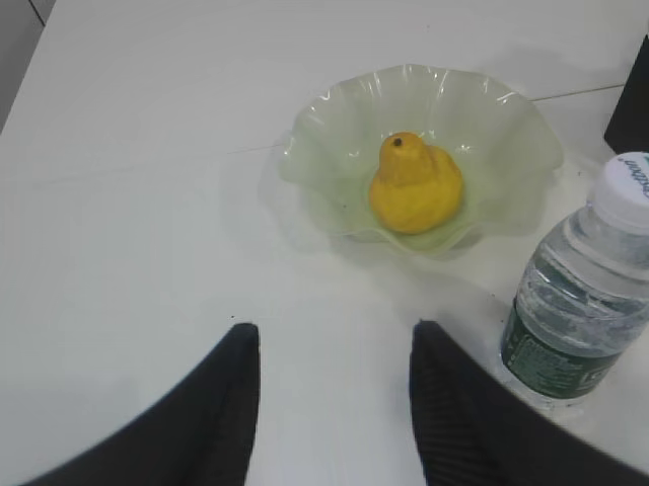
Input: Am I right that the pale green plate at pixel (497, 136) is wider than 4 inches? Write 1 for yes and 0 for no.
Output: 1
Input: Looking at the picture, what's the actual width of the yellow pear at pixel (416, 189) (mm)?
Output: About 67 millimetres across.
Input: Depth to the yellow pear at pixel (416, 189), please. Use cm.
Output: Close to 36.9 centimetres.
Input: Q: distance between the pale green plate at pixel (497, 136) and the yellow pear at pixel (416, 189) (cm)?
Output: I'd say 12.1 centimetres.
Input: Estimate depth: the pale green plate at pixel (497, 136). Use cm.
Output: It's 43.8 centimetres away.
